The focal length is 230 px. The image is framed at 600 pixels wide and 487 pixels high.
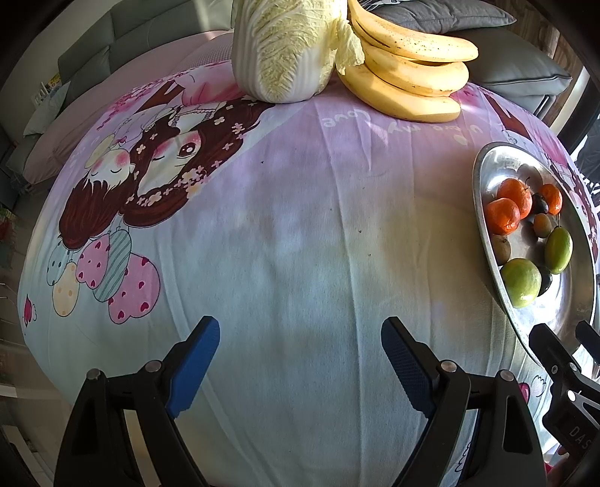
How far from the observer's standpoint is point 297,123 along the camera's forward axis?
202 millimetres

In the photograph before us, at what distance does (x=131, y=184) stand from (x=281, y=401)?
0.858ft

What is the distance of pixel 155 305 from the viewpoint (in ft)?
0.493

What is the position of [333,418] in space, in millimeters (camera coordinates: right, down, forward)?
(21, 100, 117)

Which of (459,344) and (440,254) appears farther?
(440,254)

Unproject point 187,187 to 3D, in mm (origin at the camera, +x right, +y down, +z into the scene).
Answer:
(-103, -65, 188)

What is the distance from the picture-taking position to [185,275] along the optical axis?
157 mm

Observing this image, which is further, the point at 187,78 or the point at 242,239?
the point at 187,78

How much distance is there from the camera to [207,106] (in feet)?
0.750

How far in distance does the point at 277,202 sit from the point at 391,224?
0.088 metres

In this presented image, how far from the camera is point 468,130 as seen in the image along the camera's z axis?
0.194m

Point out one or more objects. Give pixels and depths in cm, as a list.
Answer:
- cloth-covered table (300, 262): 15.5 cm

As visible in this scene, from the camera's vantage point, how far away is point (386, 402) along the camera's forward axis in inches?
4.59

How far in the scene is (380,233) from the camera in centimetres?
15.8

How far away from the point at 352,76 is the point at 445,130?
0.395 feet

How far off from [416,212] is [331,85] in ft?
0.651

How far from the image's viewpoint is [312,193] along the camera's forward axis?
0.568ft
